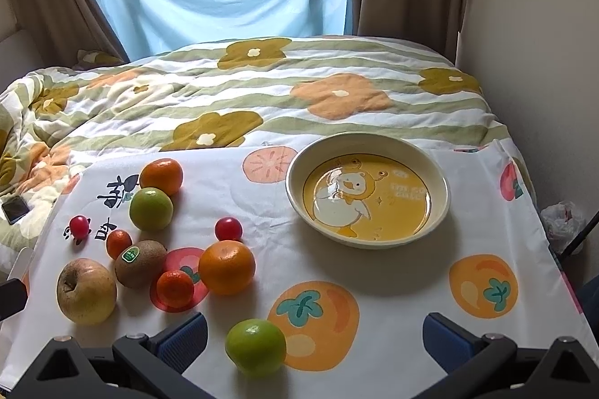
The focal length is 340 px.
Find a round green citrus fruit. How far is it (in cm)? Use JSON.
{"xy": [255, 348], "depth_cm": 26.9}
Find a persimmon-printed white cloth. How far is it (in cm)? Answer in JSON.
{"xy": [381, 311], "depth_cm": 33.3}
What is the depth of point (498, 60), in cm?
102.6
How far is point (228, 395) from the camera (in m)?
0.280
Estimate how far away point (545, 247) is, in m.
0.309
